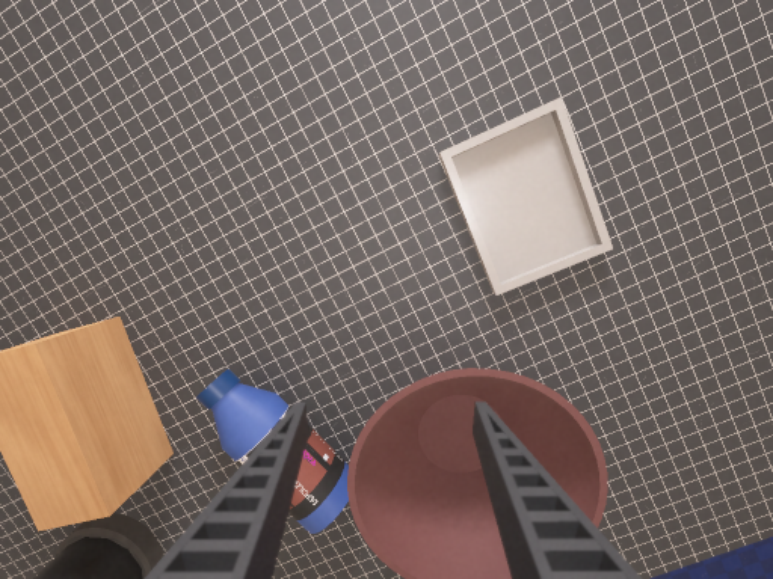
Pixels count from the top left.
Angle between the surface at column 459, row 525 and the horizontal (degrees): 54
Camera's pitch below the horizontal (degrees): 80
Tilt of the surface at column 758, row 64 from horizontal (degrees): 0
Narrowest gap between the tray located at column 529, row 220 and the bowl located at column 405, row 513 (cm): 5.9
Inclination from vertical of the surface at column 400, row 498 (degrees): 35
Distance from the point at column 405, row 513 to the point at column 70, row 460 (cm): 23.4
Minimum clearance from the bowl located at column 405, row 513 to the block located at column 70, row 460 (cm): 16.7
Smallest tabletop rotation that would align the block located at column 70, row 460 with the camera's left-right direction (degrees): 75
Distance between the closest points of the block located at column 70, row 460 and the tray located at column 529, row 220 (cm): 28.6
